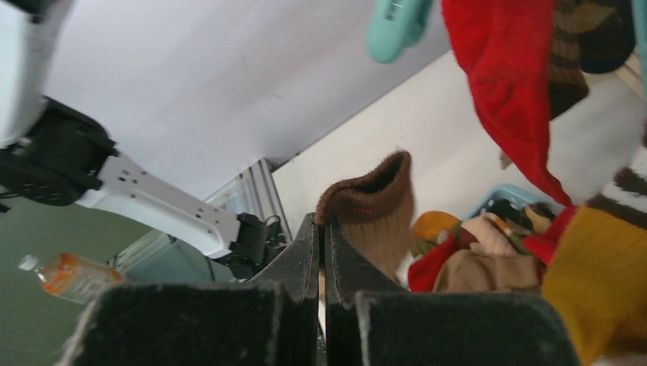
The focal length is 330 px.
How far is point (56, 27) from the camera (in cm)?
24.1
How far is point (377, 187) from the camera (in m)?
0.15
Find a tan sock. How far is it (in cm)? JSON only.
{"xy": [374, 206], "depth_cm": 15.0}
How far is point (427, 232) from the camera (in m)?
0.42
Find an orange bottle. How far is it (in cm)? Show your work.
Location: (65, 276)
Opposite edges: (61, 298), (77, 255)
Apparent size = √((77 − 61)² + (298 − 255)²) = 46 px
Real size ≈ 9.4 cm
Distance from the camera = focal length × real size ÷ apparent size = 330 × 9.4 ÷ 46 = 67.4 cm
